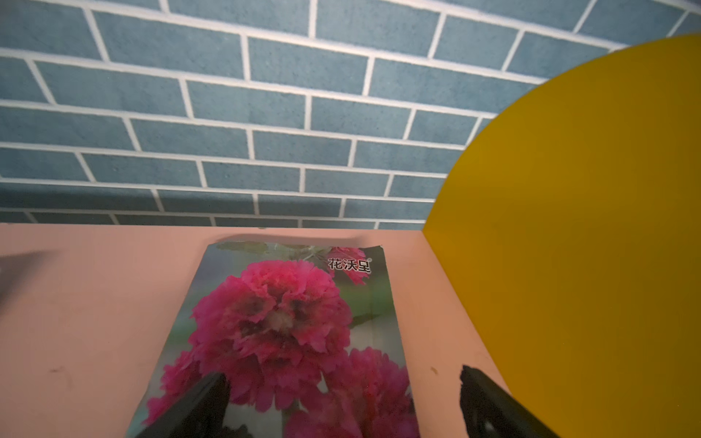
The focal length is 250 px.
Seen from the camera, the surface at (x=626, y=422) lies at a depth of 0.080 m.
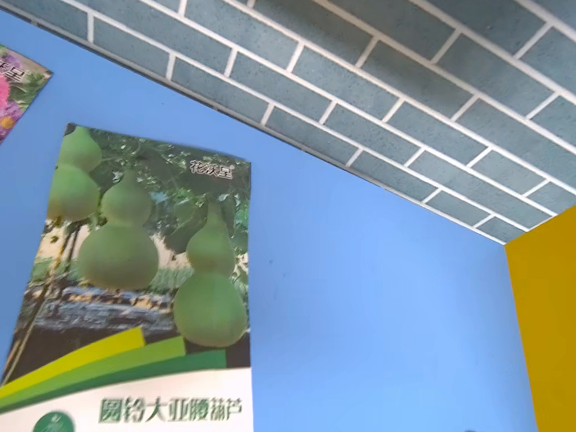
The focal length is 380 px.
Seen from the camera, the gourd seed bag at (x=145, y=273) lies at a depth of 0.204 m.
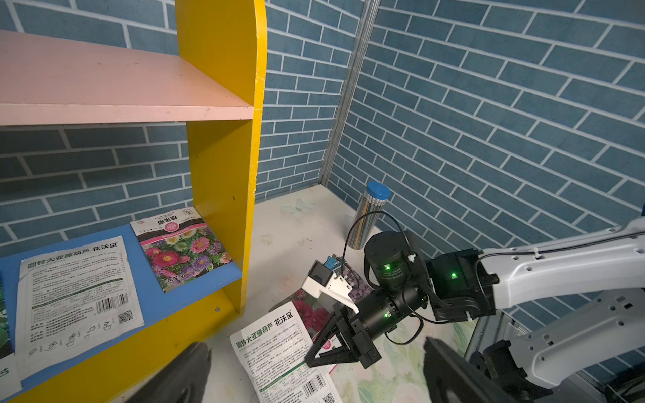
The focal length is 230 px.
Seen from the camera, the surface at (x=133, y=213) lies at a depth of 0.562 m.
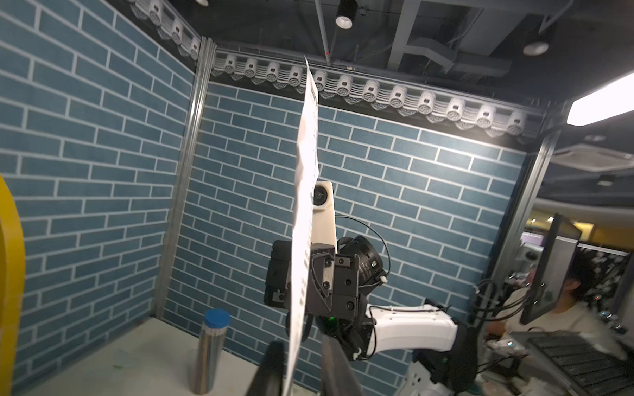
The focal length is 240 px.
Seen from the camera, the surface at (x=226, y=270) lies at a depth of 0.817 m.
